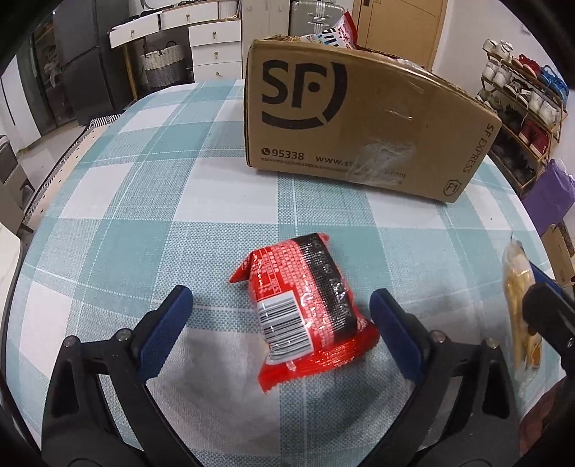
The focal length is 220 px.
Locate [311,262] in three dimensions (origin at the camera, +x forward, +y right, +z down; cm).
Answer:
(9.4, 1.3, 1.5)

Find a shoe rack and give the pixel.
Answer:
(521,108)

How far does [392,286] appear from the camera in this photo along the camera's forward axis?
0.380 ft

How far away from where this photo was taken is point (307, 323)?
80mm

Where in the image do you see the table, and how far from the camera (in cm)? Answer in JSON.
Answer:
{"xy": [144, 180], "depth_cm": 15.7}

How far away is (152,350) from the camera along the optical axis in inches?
2.40

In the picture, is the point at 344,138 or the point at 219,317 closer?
the point at 219,317

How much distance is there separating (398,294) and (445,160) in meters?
0.104

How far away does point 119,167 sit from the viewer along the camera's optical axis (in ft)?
0.548

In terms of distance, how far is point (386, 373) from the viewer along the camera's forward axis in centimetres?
8.6

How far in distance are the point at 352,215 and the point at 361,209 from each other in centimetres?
1.0

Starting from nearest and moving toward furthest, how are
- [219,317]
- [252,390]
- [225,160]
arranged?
[252,390] < [219,317] < [225,160]

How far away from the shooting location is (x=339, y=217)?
0.144m

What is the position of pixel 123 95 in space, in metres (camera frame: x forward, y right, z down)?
(1.199, -1.278, -1.074)

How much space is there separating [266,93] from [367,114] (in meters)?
0.061

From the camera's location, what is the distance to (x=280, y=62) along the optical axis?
95 mm

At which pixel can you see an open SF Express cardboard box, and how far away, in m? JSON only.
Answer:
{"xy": [359, 119], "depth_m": 0.117}

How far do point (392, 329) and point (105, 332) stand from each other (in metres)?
0.148

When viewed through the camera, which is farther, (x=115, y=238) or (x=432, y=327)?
(x=115, y=238)

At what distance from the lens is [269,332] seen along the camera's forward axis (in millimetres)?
81
